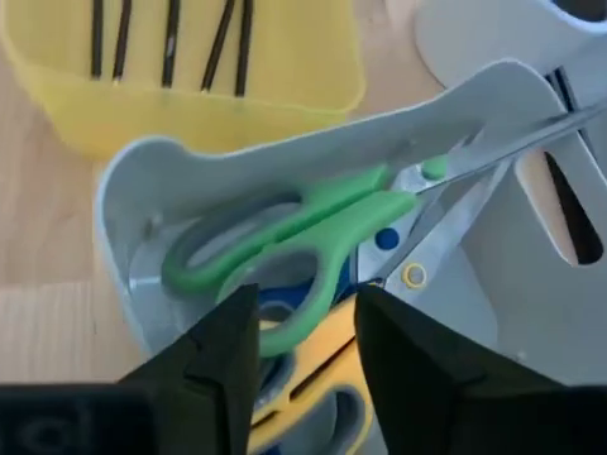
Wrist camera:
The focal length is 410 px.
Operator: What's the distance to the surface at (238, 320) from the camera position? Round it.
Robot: about 0.08 m
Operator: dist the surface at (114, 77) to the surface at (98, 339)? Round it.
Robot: about 0.13 m
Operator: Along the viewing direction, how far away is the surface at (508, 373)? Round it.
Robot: about 0.06 m
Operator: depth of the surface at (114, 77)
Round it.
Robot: about 0.20 m
